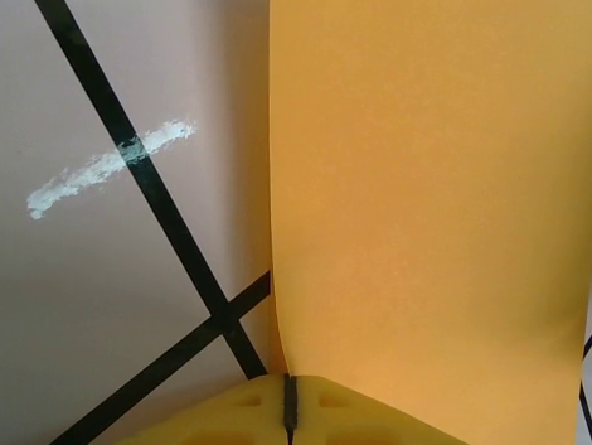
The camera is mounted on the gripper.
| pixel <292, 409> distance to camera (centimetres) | 7.6 |
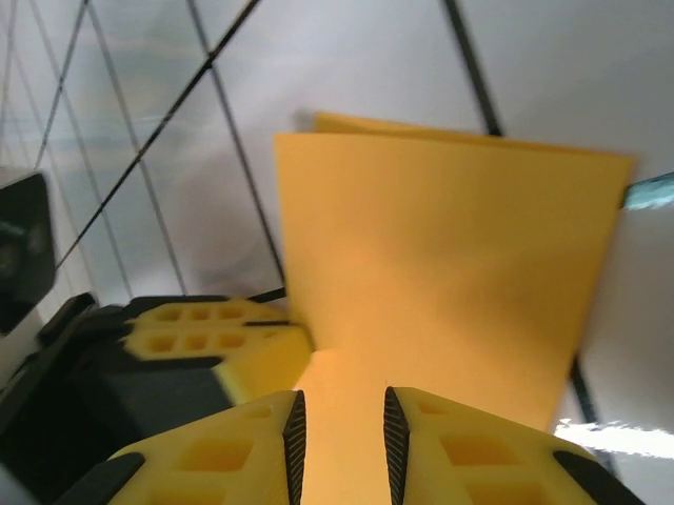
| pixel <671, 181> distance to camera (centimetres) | 7.7 |
